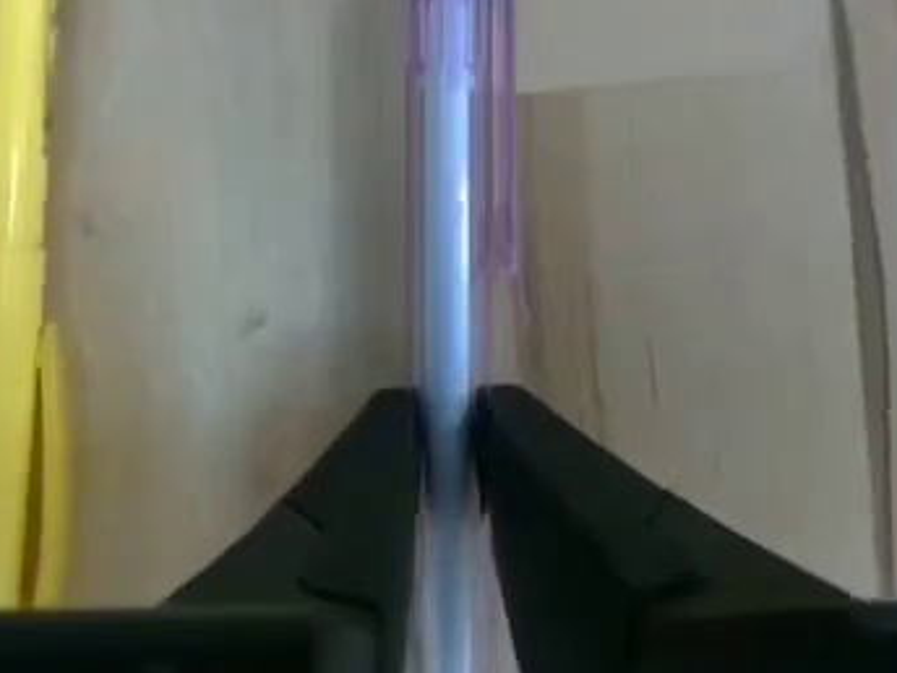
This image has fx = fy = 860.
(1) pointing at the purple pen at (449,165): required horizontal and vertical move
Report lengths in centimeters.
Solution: left 0.4 centimetres, up 3.5 centimetres
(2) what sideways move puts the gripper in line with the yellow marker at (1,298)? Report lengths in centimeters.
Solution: left 5.5 centimetres
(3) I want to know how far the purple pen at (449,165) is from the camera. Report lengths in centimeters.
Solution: ~9.8 centimetres
